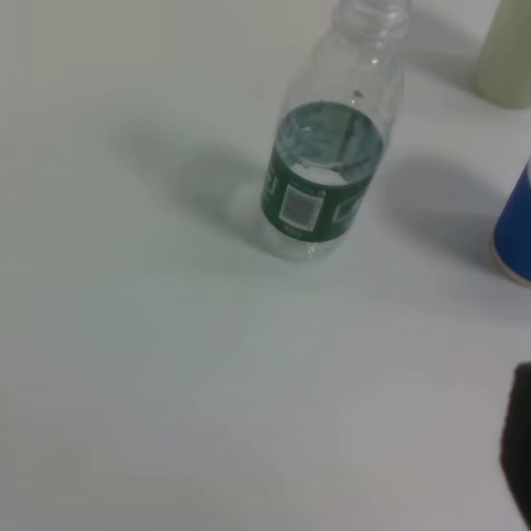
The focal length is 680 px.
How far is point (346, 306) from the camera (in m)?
0.39
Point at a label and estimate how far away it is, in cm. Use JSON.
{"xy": [329, 142], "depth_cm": 33.8}
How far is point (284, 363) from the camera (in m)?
0.37
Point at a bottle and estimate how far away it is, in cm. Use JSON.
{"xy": [342, 103], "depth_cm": 33.0}
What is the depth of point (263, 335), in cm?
37.8
